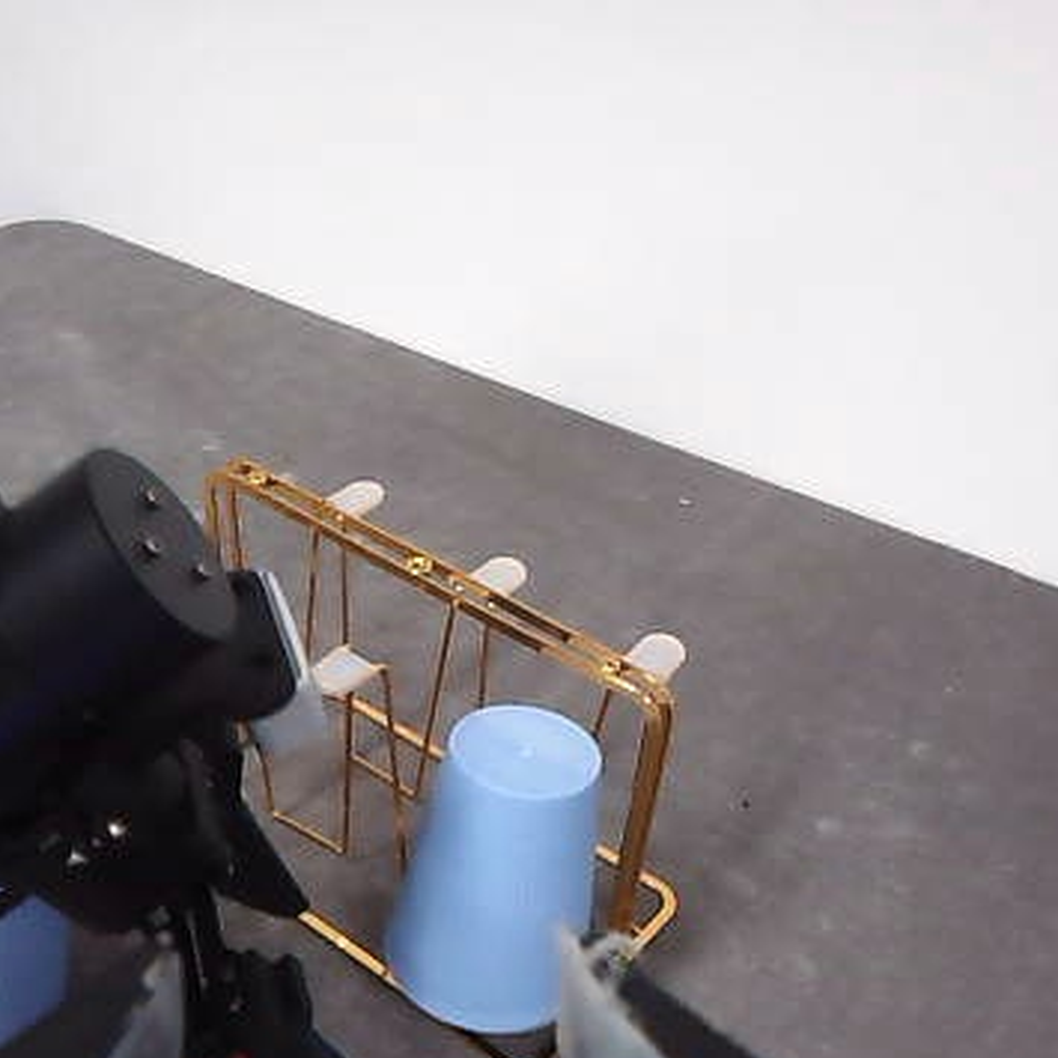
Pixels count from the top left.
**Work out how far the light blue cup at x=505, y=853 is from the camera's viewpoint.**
Looks like 0.470 meters.

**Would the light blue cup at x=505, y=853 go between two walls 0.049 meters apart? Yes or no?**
no

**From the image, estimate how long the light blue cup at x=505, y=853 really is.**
Roughly 0.128 meters at its longest.

